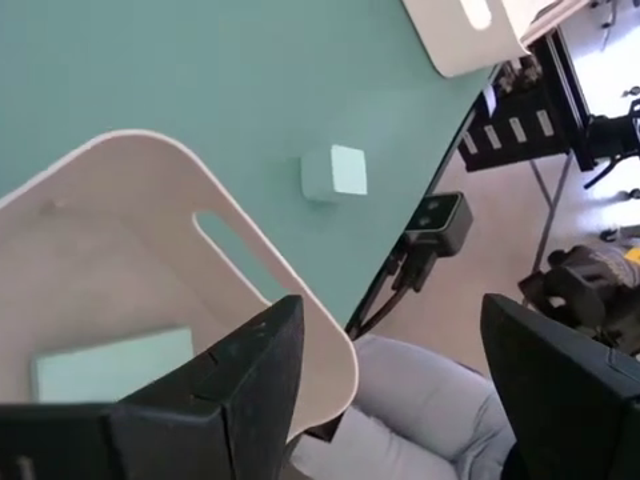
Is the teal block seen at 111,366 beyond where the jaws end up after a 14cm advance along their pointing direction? no
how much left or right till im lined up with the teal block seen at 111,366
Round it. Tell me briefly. Close to 11cm to the left.
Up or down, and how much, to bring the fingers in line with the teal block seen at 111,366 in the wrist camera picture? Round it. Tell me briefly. 6cm down.
